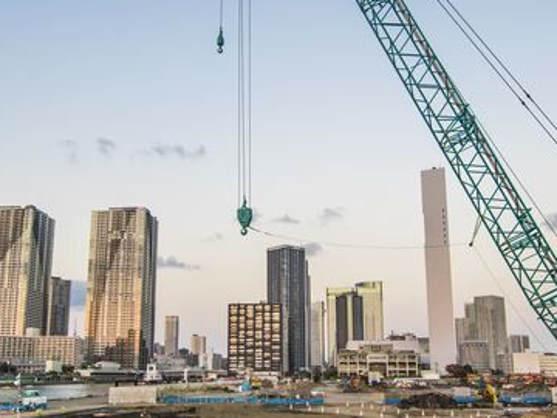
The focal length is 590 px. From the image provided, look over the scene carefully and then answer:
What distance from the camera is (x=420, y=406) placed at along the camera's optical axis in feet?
246

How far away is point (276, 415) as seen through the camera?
62062mm

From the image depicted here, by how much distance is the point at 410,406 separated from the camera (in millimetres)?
75610

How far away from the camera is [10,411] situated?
226ft

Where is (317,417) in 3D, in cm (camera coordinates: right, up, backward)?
(402, -2128, -5963)

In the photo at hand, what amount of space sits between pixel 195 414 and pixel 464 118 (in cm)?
4223

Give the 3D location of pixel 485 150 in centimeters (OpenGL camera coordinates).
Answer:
(1461, 406, -4254)

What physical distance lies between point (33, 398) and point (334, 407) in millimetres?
37681

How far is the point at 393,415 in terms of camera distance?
63.9 m

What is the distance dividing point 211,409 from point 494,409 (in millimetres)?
35171

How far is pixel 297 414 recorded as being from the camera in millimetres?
64003

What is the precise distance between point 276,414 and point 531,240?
35564 mm

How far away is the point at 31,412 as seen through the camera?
2613 inches

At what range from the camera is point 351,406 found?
257 ft

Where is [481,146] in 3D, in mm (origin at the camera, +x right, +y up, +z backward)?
(14432, 4405, -42678)

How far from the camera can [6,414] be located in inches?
2579
